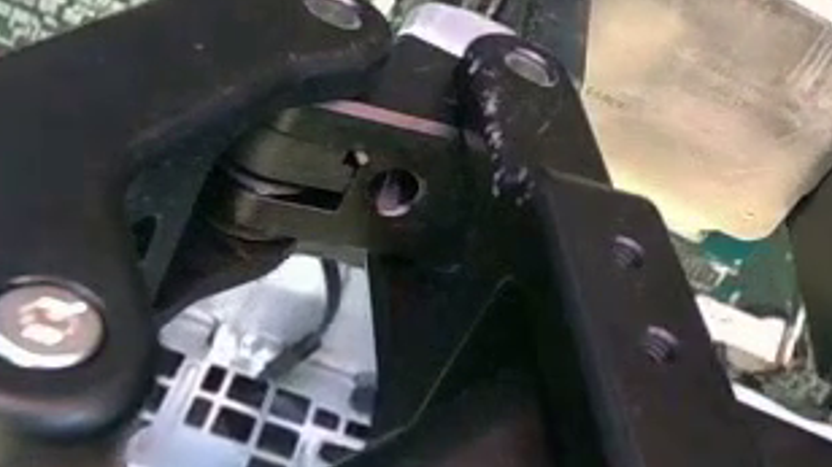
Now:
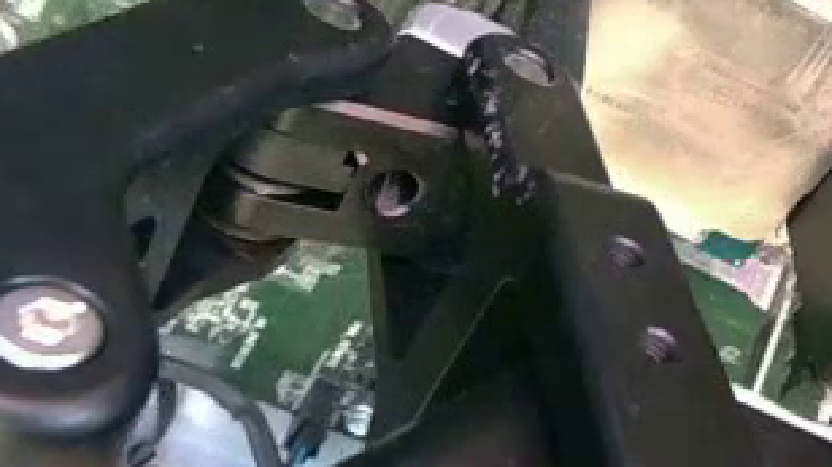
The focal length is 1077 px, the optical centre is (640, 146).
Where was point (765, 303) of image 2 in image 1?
hidden
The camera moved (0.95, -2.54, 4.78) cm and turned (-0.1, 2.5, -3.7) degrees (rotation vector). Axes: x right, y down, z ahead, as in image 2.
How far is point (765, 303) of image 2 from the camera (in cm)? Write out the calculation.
Same point in image 1: hidden, so can't triangulate
Depth by eye ~ 22.4 cm
